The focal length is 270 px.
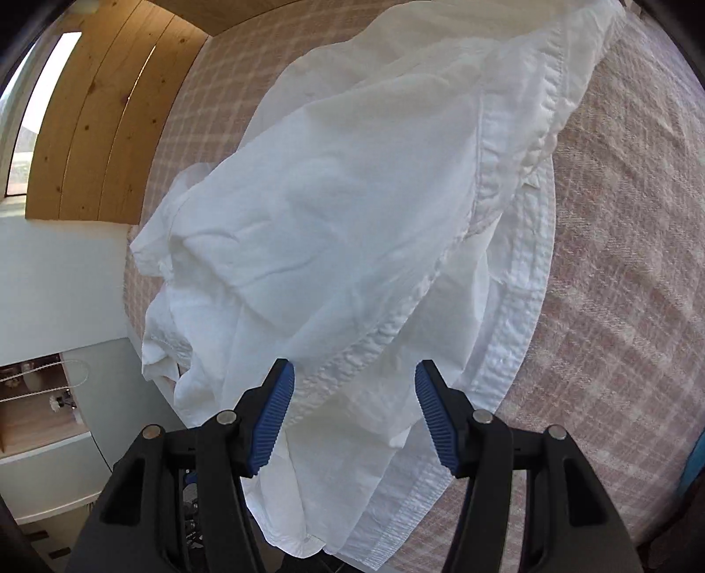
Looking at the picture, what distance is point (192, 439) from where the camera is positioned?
0.218 feet

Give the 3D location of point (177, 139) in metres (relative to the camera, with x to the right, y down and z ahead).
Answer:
(-0.265, -0.231, 0.290)

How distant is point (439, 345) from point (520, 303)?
62 mm

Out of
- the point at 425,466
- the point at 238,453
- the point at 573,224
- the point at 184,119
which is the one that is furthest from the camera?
the point at 184,119

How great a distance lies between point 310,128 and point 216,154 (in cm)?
17.5

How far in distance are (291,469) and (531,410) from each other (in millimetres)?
237

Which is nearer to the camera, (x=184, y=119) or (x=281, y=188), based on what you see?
(x=281, y=188)

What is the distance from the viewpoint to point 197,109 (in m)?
0.271

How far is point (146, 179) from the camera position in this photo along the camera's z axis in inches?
12.97

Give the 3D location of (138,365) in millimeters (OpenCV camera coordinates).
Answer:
(-443, 147, 408)

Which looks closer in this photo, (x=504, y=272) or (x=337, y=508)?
(x=504, y=272)

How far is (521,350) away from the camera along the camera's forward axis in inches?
6.12

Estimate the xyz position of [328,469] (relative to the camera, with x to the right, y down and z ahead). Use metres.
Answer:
(-0.025, 0.168, 0.221)

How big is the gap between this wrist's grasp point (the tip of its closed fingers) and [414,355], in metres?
0.060

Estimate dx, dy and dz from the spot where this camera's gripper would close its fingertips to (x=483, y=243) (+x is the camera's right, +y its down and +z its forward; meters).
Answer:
(0.076, -0.067, 0.019)

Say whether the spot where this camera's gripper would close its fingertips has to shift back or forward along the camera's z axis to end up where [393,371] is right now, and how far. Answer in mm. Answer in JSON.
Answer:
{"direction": "forward", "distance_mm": 52}

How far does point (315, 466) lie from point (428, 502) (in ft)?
0.375

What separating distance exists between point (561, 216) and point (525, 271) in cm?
4.8

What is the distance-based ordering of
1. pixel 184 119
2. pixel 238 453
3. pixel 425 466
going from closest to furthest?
pixel 238 453, pixel 425 466, pixel 184 119

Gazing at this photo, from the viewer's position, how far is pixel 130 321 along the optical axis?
0.388 metres

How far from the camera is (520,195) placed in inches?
5.77

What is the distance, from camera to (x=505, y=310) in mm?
159

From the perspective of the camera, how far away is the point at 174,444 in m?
0.062

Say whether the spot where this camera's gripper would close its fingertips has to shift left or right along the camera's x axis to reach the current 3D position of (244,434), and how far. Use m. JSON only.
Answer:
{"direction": "left", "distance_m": 0.035}

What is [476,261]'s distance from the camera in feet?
0.497

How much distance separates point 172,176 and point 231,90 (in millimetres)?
146
